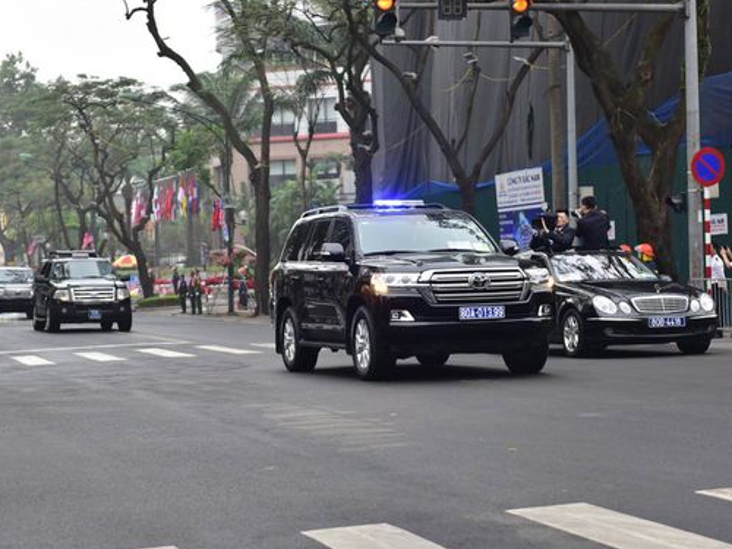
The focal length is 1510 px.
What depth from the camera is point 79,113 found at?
219ft

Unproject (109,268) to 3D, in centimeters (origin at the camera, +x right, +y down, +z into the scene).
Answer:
(-650, -15, 3838)

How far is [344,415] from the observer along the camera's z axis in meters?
12.8

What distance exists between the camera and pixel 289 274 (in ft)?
62.7

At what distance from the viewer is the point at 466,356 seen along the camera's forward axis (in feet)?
70.6

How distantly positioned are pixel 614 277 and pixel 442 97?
3290 cm

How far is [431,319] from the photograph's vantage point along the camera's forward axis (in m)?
16.1

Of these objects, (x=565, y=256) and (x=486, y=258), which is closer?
(x=486, y=258)

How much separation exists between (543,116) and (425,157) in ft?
37.8

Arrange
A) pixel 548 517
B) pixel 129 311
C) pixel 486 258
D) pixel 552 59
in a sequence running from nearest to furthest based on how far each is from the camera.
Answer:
1. pixel 548 517
2. pixel 486 258
3. pixel 552 59
4. pixel 129 311

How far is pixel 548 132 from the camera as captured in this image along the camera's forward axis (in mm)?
43097

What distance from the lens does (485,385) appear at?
1560 centimetres

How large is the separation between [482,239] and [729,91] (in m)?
15.7

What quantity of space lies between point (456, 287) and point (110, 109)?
55.0 metres

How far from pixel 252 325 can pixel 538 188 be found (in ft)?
32.0

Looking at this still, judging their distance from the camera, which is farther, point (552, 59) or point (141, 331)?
point (141, 331)

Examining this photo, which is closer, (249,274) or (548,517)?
(548,517)

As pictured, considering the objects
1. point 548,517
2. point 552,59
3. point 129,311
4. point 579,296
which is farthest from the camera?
point 129,311

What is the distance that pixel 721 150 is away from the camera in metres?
32.2

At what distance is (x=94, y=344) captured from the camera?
29.7 metres

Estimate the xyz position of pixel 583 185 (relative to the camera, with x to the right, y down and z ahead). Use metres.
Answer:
(5.64, -2.32, 39.21)

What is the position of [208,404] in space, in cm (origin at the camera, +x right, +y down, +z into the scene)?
(-150, 124, 1446)

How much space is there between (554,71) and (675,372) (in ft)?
50.9
